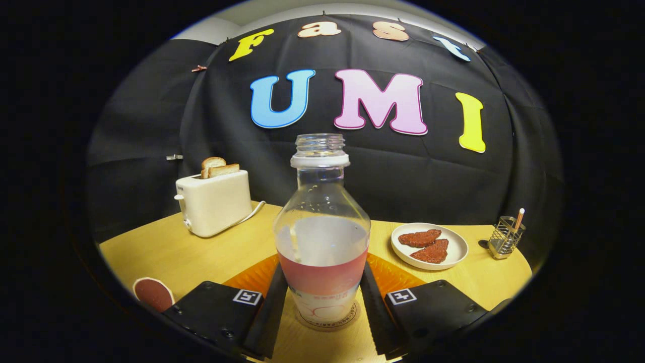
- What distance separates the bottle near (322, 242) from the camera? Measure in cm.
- 8.3cm
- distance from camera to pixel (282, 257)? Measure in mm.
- 93mm
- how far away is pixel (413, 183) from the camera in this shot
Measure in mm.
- 558mm
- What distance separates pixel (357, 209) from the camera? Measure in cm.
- 9.6cm
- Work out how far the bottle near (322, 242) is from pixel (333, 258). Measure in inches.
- 0.5in
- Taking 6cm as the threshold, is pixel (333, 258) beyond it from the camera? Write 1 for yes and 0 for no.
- 1
